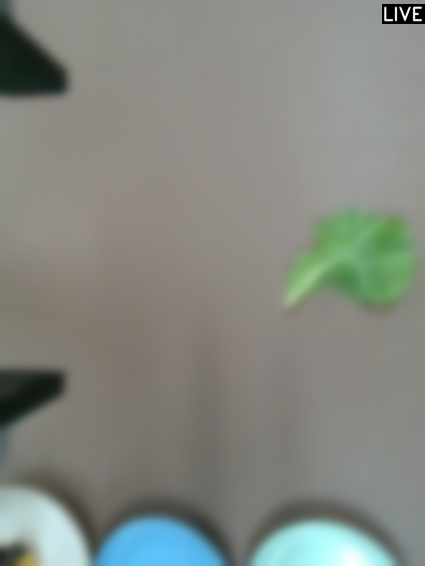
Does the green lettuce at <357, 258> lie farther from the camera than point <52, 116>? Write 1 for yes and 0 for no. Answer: 0
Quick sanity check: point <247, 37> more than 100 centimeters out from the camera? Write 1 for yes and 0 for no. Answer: 0
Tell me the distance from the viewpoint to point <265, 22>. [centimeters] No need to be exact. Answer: 61
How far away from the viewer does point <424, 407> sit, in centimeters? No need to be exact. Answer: 56
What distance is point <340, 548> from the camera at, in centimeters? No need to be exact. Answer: 58
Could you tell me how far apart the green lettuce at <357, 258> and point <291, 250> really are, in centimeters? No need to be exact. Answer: 8
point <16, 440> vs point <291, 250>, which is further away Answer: point <16, 440>
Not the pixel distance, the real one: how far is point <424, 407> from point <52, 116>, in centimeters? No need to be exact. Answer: 65
